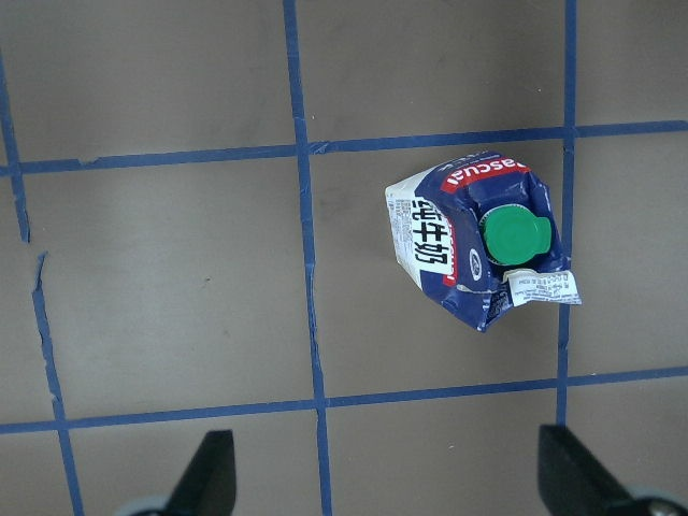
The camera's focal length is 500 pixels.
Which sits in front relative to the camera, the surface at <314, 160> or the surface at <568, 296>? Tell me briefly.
The closer one is the surface at <568, 296>.
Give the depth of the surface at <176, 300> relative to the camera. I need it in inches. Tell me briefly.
18.0 in.
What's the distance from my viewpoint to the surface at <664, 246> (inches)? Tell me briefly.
About 18.6 in.
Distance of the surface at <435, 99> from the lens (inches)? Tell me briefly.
Looks like 17.1 in.
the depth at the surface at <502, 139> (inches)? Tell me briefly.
Depth: 17.5 in.
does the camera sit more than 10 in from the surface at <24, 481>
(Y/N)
Y
